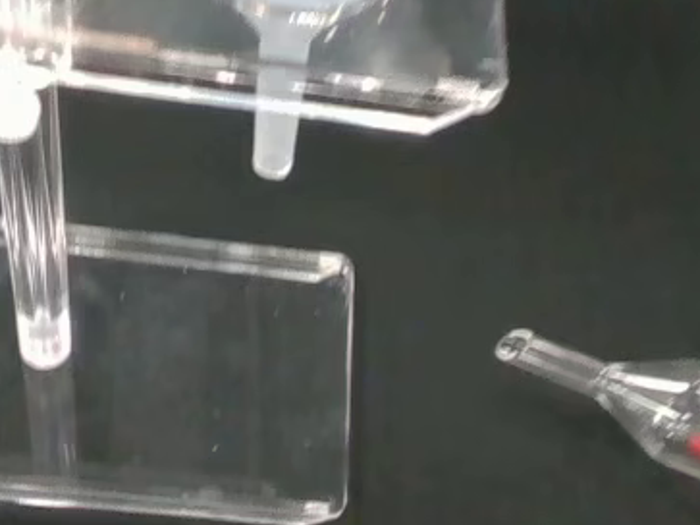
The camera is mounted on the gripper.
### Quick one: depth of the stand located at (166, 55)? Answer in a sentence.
The camera is separated from the stand located at (166, 55) by 21.3 centimetres.

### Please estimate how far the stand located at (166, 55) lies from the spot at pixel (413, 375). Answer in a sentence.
As the crow flies, the stand located at (166, 55) to the spot at pixel (413, 375) is 21.0 centimetres.

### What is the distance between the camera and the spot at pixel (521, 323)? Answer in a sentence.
The spot at pixel (521, 323) lies at roughly 42.0 centimetres from the camera.

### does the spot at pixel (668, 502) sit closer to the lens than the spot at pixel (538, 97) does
yes

